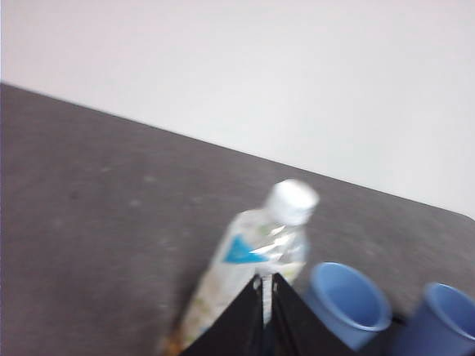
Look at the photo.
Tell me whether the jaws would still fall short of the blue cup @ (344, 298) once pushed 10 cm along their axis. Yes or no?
yes
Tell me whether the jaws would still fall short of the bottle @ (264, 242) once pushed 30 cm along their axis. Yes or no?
no
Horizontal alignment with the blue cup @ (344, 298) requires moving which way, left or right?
right
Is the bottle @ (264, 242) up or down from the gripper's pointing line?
down
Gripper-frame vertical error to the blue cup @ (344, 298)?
down by 17.8 cm
